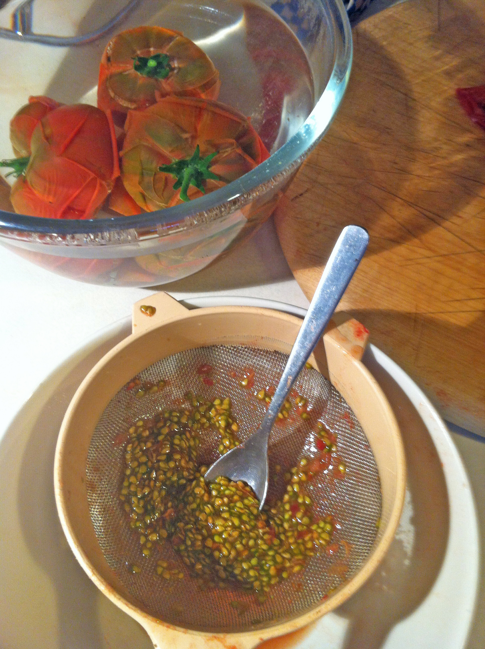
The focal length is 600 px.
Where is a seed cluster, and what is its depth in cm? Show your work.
Position in the image: (219, 504)
Endpoints: (127, 442), (304, 563)
Apparent size = sqrt((304 - 127)**2 + (563 - 442)**2) = 214 px
Actual size ~ 9.9 cm
Depth = focal length * actual size / apparent size = 600 * 9.9 / 214 = 27.8 cm
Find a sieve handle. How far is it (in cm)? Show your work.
Position in the image: (155, 311)
Endpoints: (132, 321), (179, 302)
Apparent size = sqrt((179 - 132)**2 + (321 - 302)**2) = 51 px
Actual size ~ 2.3 cm
Depth = focal length * actual size / apparent size = 600 * 2.3 / 51 = 27.1 cm
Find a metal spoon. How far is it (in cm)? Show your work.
Position in the image: (301, 350)
Endpoints: (235, 480), (360, 229)
Apparent size = sqrt((360 - 235)**2 + (480 - 229)**2) = 280 px
Actual size ~ 12.1 cm
Depth = focal length * actual size / apparent size = 600 * 12.1 / 280 = 25.9 cm
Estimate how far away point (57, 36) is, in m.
0.307
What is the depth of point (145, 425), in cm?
28.9
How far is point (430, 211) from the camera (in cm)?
30.2
